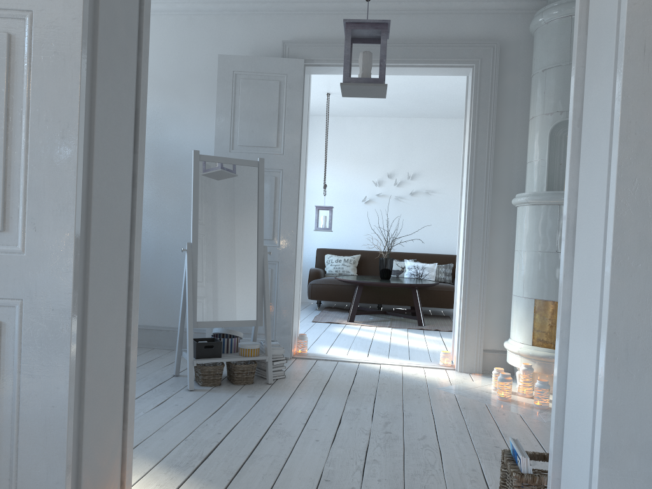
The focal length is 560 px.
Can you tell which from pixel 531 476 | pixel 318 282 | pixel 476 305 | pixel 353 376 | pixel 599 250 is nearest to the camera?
pixel 599 250

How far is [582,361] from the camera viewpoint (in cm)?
143

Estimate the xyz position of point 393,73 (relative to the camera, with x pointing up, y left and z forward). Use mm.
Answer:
(1451, -543, 4519)

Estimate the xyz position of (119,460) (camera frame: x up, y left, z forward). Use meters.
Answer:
(-0.63, 0.63, 1.72)

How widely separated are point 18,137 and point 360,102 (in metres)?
6.46

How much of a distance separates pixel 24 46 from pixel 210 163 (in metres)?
2.28

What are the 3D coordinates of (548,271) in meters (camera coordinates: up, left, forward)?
(-0.11, -1.46, 3.70)

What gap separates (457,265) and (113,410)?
3.40 meters

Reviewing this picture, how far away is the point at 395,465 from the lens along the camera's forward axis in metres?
2.43

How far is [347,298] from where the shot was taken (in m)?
7.46

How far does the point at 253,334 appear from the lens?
3.95 meters

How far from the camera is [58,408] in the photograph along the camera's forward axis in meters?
1.43

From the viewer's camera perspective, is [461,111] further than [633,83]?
Yes

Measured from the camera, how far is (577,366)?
146 cm

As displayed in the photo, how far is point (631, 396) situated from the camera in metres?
1.24

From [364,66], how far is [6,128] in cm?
176

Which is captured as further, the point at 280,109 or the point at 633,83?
the point at 280,109

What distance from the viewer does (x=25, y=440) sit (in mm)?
1427

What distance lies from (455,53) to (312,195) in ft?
14.6

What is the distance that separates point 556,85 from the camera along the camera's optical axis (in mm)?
3739

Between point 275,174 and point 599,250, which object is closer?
point 599,250

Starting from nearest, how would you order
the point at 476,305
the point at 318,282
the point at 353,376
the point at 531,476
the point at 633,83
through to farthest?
the point at 633,83
the point at 531,476
the point at 353,376
the point at 476,305
the point at 318,282

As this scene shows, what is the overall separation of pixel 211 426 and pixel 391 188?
6019 mm
